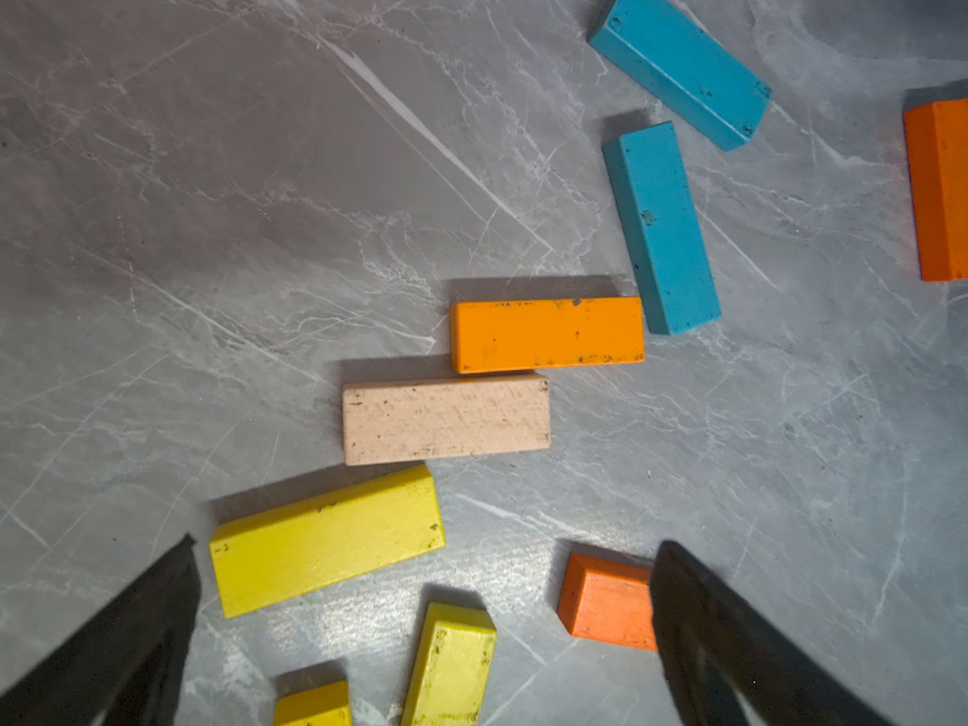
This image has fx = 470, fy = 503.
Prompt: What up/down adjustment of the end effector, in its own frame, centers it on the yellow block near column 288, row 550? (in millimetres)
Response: Down: 72 mm.

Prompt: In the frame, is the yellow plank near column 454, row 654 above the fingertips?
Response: No.

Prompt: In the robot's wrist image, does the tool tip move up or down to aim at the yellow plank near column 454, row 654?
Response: Down.

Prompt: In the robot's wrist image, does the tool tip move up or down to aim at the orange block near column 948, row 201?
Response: Up.

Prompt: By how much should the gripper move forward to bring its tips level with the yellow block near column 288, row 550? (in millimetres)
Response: 58 mm.

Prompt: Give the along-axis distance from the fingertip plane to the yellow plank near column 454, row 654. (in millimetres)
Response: 48 mm.

